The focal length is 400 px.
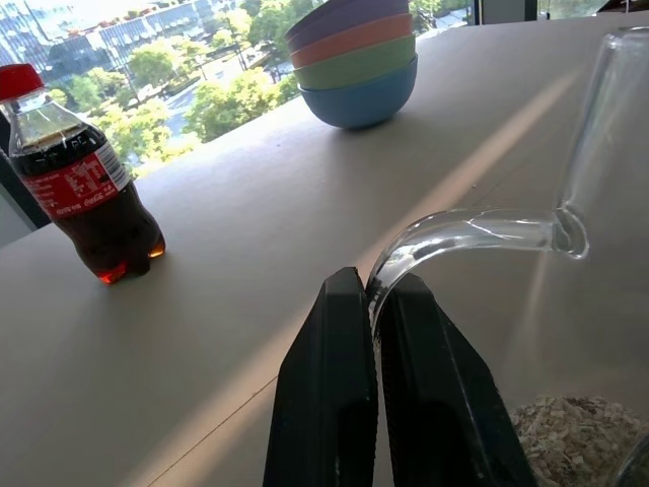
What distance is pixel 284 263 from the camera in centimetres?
25.5

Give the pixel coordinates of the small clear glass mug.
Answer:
[608, 183]

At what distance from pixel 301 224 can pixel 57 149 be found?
16.3cm

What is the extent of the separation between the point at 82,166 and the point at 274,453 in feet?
0.844

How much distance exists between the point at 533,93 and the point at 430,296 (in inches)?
14.50

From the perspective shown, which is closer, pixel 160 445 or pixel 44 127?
pixel 160 445

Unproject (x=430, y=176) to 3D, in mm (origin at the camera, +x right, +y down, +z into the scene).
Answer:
(75, -50, 297)

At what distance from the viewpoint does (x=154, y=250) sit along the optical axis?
1.009 feet

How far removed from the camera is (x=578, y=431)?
12.0 centimetres

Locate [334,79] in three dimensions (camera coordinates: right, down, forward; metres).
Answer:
(0.005, -0.154, 0.376)

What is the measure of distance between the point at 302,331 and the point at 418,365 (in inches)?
0.91

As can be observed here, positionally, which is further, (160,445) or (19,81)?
(19,81)

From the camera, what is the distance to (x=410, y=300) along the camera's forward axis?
2.97 inches

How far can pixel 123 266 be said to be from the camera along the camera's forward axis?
0.292m

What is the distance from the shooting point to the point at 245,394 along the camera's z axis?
17.7 cm

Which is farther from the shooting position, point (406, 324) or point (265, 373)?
point (265, 373)

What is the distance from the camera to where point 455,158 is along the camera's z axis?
1.010 ft

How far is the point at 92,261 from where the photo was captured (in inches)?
11.20
